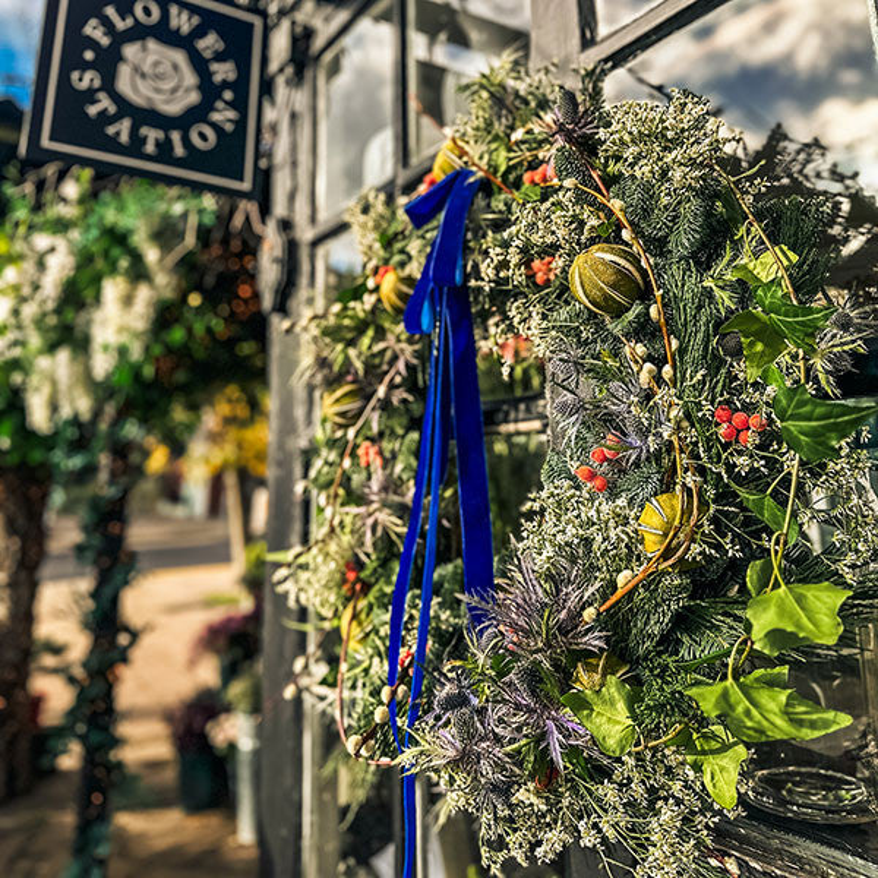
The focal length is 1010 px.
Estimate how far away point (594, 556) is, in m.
0.618
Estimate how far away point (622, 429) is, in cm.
62.2
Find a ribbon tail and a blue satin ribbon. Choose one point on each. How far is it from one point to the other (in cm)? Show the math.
Ribbon tail: pixel (411, 536), depth ≈ 70.7 cm
Blue satin ribbon: pixel (435, 445), depth ≈ 70.0 cm
Gap in the image plane ≈ 6.5 cm
Depth gap = 70.7 − 70.0 = 0.7 cm
Straight-line distance = √(gap in the image plane² + depth gap²) = √(6.5² + 0.7²) = 6.5 cm
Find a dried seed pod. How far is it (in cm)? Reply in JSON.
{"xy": [608, 280], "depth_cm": 62.4}
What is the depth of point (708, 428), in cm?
58.8
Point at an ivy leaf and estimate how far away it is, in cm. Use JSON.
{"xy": [766, 708], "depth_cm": 52.7}
